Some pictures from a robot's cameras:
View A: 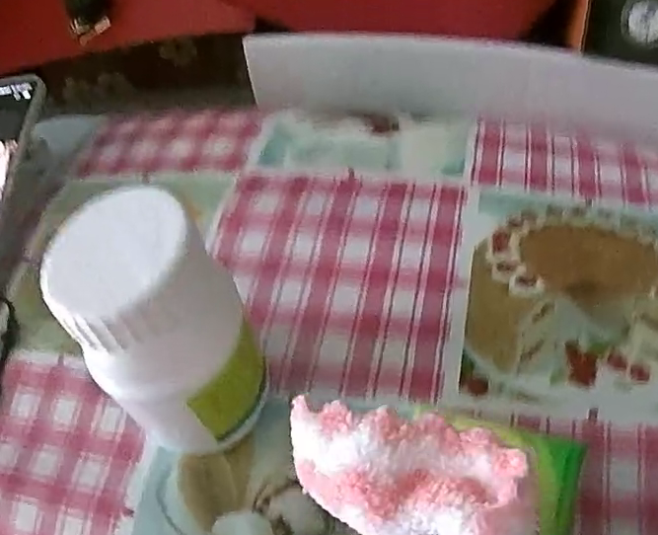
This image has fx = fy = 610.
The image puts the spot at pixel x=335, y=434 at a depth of 12 centimeters.
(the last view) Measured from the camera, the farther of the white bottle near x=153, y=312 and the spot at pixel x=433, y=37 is the spot at pixel x=433, y=37.
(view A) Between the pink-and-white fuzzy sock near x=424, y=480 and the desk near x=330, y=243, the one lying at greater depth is the desk.
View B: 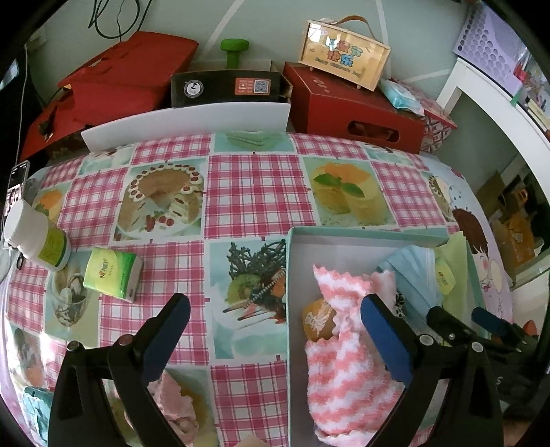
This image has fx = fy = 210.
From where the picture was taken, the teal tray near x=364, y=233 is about 21 centimeters away.
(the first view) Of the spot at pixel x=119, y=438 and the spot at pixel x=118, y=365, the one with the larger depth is the spot at pixel x=119, y=438.
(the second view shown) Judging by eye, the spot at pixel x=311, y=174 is 27 centimeters from the camera.
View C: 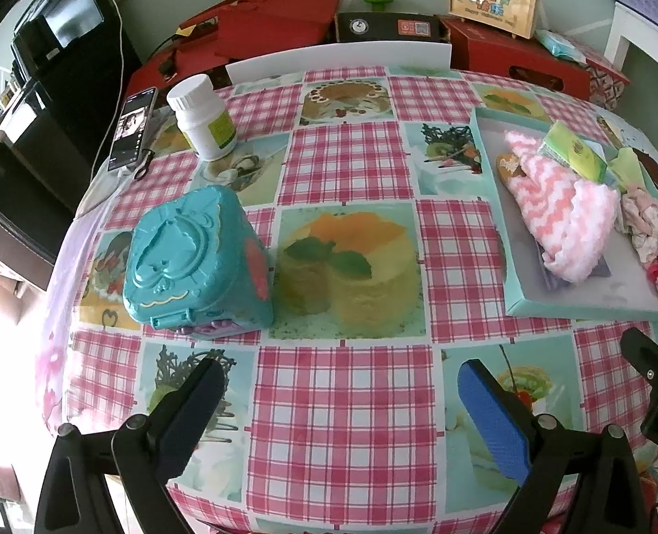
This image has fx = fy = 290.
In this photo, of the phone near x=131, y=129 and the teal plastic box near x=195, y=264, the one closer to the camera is the teal plastic box.
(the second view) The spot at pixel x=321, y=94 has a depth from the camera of 33 centimeters.
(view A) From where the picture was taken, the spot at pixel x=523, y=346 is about 25 centimeters away.
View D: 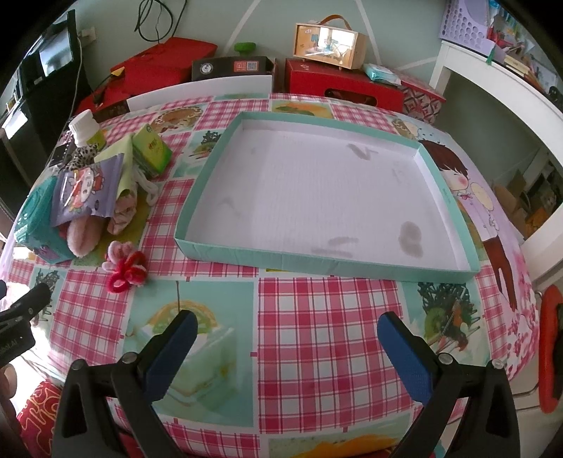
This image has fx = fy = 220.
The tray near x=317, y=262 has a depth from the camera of 16 centimeters.
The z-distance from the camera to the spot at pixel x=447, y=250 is 20 centimeters.
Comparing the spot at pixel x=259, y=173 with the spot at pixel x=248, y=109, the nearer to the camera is the spot at pixel x=259, y=173.
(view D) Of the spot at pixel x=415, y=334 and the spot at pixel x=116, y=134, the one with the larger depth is the spot at pixel x=116, y=134.
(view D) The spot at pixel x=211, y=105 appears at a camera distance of 35 centimeters.
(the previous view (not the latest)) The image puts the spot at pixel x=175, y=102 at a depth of 23 centimeters.
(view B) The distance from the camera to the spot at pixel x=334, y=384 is 12 centimeters.
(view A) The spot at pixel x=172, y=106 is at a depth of 57 centimeters.
